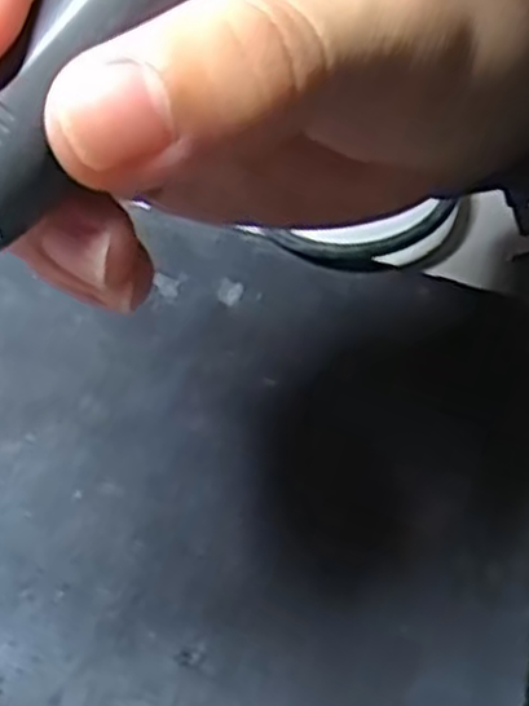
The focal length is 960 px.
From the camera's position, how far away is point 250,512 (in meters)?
0.24

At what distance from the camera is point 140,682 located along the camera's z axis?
0.715 ft

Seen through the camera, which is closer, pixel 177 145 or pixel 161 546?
pixel 177 145

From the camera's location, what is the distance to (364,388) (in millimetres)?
263

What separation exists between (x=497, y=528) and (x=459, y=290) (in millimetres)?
70

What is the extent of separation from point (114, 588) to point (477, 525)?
0.287 ft

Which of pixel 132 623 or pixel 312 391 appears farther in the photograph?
pixel 312 391

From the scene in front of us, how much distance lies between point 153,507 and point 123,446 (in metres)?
0.02

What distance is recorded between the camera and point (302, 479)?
0.25 m

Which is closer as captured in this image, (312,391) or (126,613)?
(126,613)

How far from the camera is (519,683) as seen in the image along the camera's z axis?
22.1 cm

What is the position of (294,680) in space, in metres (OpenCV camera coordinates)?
(0.005, 0.070, 0.219)

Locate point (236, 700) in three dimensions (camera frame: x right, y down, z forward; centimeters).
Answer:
(-0.7, 7.4, 21.7)

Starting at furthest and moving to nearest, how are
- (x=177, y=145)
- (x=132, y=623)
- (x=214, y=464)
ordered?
1. (x=214, y=464)
2. (x=132, y=623)
3. (x=177, y=145)

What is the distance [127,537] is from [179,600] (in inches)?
0.78

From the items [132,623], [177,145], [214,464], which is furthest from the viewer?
[214,464]

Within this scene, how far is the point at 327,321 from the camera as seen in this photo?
273 mm

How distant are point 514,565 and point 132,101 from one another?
16.5 centimetres

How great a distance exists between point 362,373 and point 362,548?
1.93 inches

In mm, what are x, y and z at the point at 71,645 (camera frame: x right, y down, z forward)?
(-44, 66, 221)

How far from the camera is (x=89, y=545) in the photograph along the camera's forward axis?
9.23 inches

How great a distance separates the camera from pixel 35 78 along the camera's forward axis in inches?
4.50

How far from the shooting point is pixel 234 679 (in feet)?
0.72
